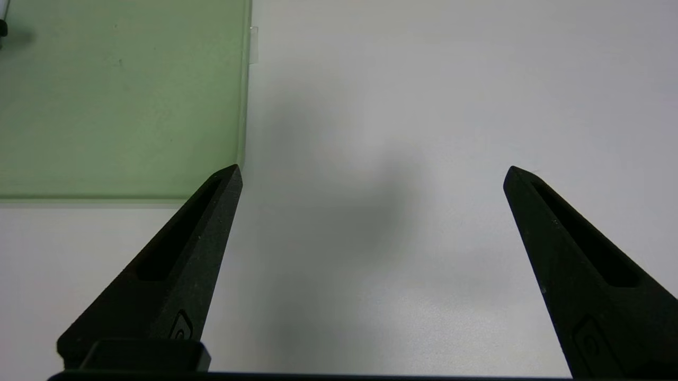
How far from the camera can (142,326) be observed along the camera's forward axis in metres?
0.062

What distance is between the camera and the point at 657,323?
64mm

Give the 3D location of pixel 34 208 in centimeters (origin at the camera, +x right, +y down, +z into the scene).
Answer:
(-24.0, 1.2, 26.5)

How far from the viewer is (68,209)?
0.862ft

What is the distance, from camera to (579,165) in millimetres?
234

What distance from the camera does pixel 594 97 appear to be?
0.240 meters

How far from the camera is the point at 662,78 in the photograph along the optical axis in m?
0.237

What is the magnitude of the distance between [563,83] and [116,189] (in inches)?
13.33

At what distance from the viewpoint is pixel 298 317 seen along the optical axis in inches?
9.36

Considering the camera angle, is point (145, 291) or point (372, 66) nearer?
point (145, 291)

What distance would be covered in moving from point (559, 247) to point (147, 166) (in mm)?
269

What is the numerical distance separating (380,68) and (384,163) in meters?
0.073

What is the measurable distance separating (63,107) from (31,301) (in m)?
0.152

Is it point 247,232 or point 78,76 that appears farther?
point 78,76

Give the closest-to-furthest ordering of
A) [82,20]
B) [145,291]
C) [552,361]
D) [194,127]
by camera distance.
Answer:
1. [145,291]
2. [552,361]
3. [194,127]
4. [82,20]

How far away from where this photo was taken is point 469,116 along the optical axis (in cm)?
24.6

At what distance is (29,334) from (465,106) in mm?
362

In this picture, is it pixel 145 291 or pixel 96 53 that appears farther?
pixel 96 53

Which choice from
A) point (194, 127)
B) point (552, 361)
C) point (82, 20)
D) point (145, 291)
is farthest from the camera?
point (82, 20)

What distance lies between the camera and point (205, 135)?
0.260m

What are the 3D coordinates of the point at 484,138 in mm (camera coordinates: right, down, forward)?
(101, -39, 243)

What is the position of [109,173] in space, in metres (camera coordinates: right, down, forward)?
(-0.179, -0.015, 0.262)

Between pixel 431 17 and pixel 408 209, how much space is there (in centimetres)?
14.7
